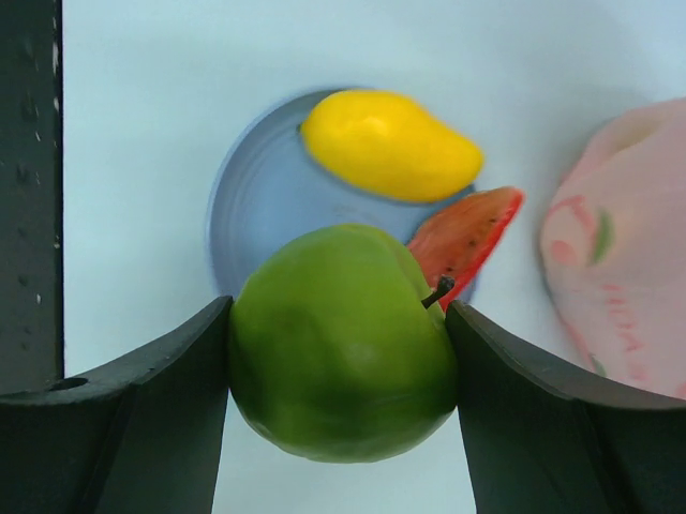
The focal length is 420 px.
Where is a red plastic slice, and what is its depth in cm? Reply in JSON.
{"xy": [464, 238], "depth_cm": 26.9}
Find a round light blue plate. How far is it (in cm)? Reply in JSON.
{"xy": [252, 202], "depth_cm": 26.9}
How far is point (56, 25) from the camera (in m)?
0.24
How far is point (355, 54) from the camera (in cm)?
30.3
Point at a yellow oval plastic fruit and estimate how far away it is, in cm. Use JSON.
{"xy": [391, 145], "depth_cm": 24.9}
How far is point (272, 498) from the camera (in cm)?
27.9
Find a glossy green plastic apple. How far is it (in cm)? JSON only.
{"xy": [343, 359], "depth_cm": 10.7}
